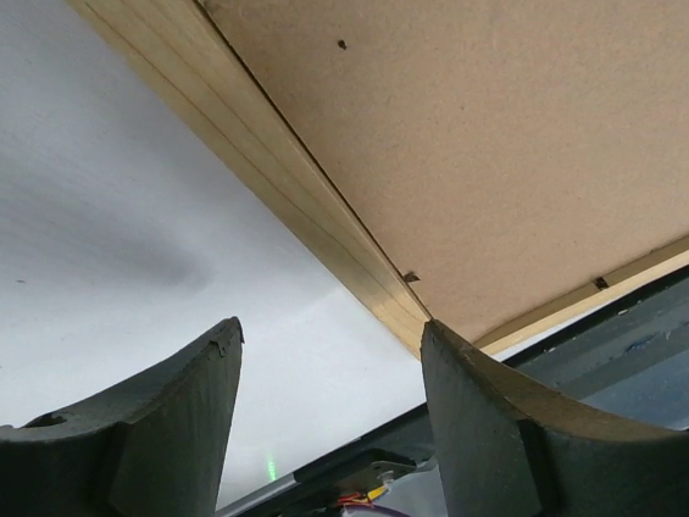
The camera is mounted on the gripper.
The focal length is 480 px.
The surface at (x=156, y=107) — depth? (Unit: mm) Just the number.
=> 104
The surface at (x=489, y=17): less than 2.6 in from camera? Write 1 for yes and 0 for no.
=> 0
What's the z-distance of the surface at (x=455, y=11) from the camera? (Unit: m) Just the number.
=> 0.103
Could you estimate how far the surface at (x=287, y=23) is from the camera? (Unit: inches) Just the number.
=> 3.8
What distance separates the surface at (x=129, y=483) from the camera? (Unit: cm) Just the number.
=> 6.6
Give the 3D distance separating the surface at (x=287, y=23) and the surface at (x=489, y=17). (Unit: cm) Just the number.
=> 4.5
